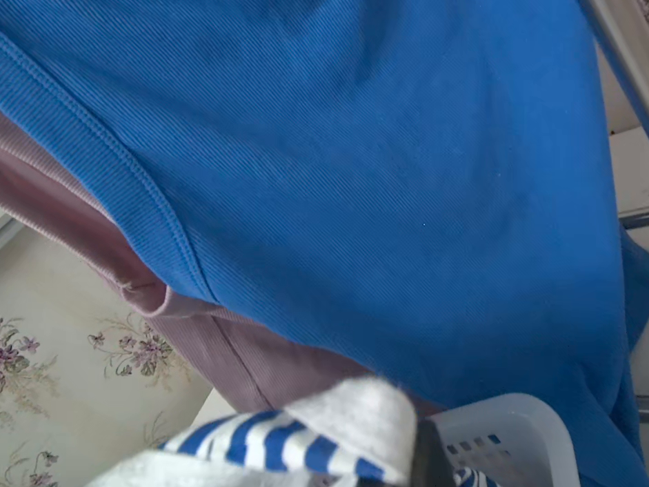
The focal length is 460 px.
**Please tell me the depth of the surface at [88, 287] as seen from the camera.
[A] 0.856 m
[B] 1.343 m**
A

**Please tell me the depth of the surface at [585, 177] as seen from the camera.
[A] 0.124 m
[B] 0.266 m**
B

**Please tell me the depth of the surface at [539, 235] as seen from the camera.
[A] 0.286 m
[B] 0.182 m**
A

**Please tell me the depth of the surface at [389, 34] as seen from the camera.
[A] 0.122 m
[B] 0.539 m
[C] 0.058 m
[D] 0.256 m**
D

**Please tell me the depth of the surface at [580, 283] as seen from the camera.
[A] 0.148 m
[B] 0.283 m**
B

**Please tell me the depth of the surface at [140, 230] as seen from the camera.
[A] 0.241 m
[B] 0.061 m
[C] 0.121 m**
A

